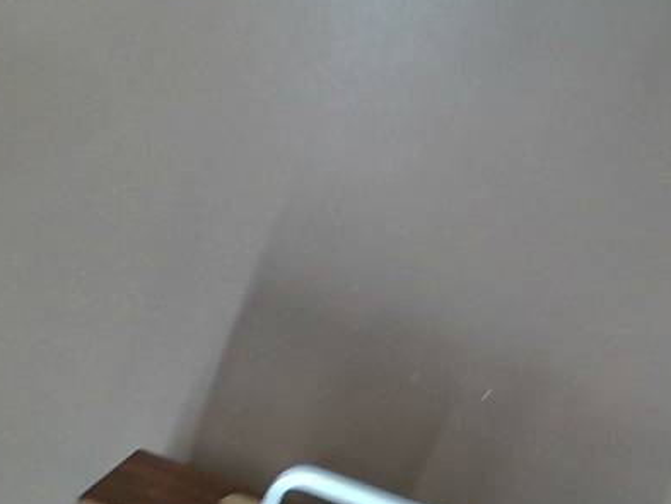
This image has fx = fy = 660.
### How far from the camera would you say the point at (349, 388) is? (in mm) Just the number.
476

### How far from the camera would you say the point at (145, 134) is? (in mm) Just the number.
475

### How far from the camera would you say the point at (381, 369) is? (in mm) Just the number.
473

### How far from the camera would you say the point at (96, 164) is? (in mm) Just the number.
479

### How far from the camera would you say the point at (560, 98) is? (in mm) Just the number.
450

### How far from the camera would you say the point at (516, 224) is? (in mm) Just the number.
458

